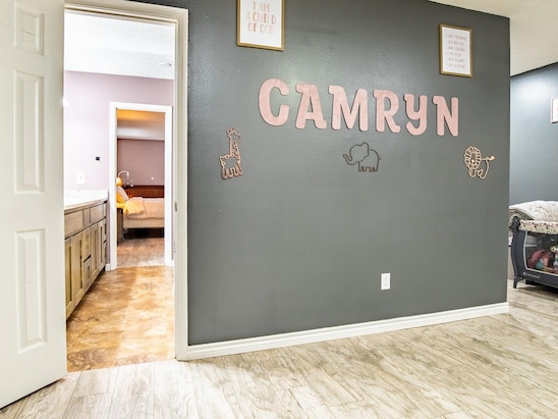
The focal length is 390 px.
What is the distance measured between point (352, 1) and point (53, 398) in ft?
9.35

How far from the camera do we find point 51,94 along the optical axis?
198 centimetres

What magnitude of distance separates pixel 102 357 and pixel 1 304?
763 millimetres

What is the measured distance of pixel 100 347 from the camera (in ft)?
8.35

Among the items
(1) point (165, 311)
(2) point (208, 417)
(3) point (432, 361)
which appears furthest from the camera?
(1) point (165, 311)

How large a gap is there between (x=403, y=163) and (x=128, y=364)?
2.19 m

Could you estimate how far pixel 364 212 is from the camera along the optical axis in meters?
2.68

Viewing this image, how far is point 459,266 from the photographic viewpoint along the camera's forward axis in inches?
118

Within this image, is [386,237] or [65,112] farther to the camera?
[65,112]

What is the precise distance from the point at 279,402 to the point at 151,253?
15.2 feet

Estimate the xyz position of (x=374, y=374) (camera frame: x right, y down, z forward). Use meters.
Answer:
(0.51, 0.89, 2.10)

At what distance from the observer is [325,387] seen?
1.97 m

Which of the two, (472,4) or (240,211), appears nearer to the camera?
(240,211)

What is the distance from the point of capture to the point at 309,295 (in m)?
2.56

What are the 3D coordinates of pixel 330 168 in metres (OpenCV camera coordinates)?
(0.34, -0.27, 2.59)

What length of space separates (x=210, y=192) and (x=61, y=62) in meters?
1.00

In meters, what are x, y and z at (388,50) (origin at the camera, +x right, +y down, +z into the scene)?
(0.77, -1.11, 2.72)

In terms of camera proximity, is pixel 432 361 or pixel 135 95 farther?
pixel 135 95

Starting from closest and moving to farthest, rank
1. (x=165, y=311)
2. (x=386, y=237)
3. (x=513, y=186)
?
1. (x=386, y=237)
2. (x=165, y=311)
3. (x=513, y=186)

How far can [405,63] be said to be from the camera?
2.77 m

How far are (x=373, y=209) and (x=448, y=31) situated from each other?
1.46 meters

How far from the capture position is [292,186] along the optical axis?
8.21ft

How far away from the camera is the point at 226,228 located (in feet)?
7.80
